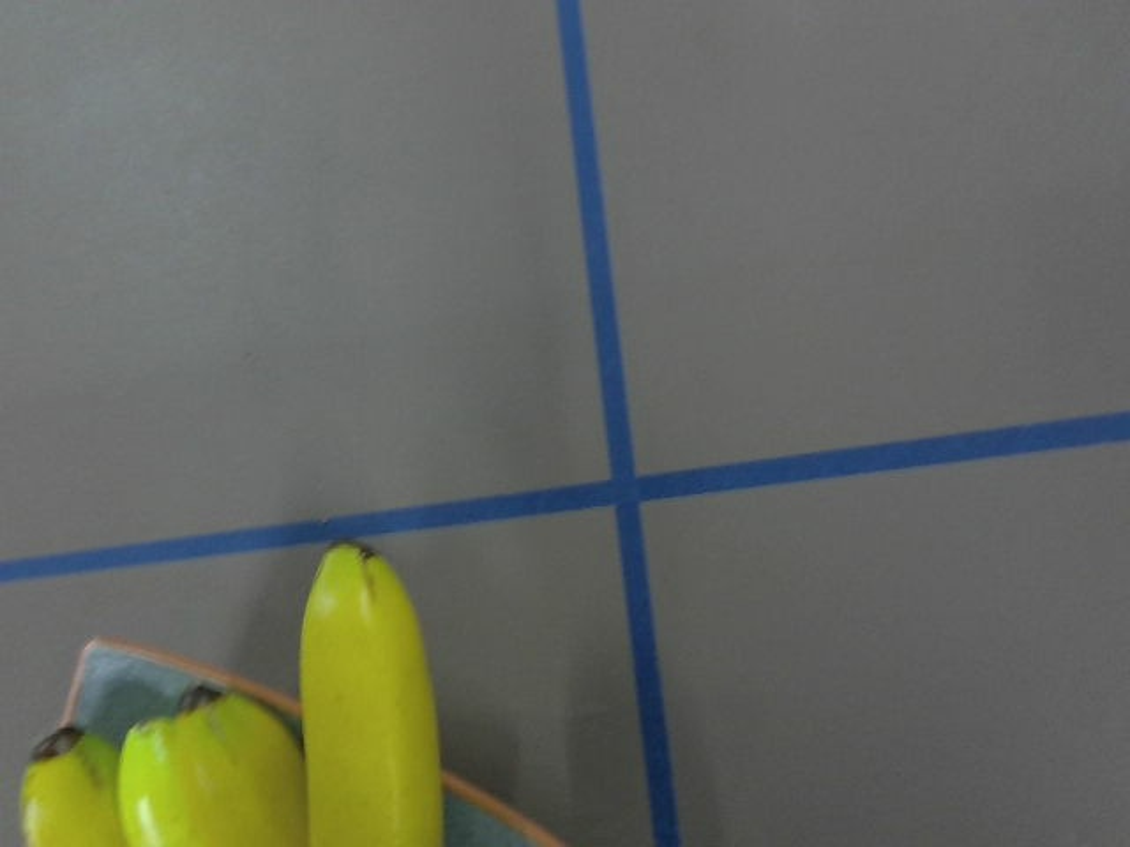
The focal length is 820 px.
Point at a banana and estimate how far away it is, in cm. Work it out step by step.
Pixel: (371, 731)
Edges: (303, 700), (432, 692)
Size in pixels = √((432 - 303)² + (700 - 692)²) = 129 px
Actual size ≈ 4.1 cm
Depth = focal length × actual size / size in pixels = 820 × 4.1 / 129 = 26.1 cm
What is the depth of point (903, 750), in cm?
29.7
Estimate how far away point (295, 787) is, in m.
0.283
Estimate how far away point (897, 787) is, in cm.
29.7
